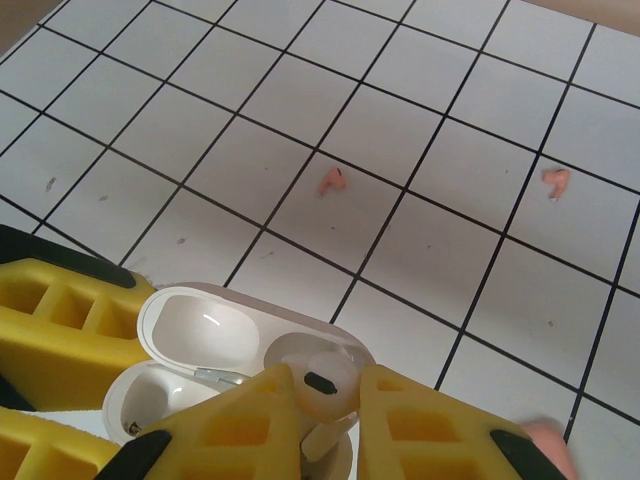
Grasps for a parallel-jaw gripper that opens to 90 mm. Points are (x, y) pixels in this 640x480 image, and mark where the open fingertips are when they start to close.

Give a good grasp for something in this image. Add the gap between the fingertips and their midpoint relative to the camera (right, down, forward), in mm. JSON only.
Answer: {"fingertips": [[320, 187], [349, 170]], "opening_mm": 34, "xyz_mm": [15, -64, 388]}

